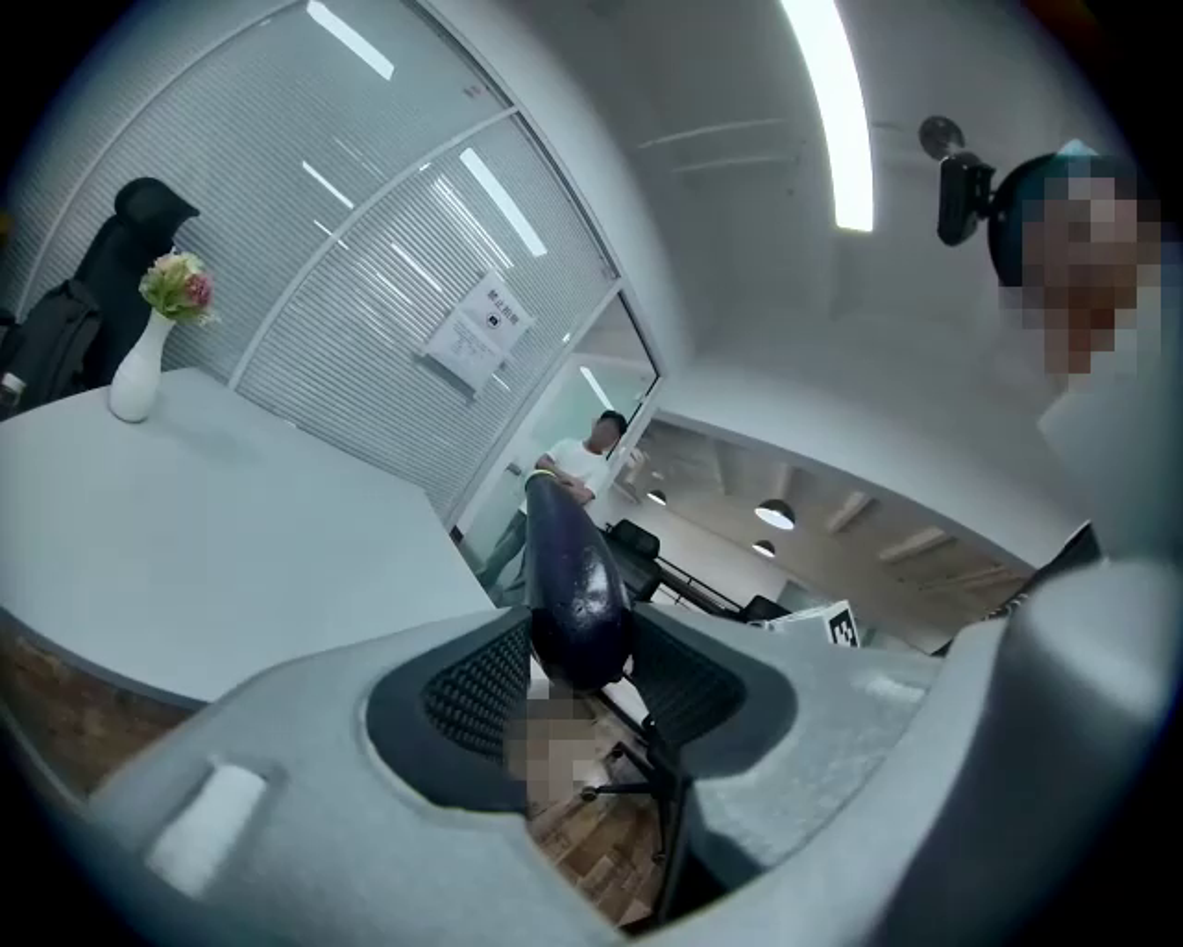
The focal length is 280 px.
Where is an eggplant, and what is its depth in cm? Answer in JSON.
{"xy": [575, 565], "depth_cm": 10.7}
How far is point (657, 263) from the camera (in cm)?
175.8
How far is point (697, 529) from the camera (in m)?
6.706
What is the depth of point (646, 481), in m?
6.537
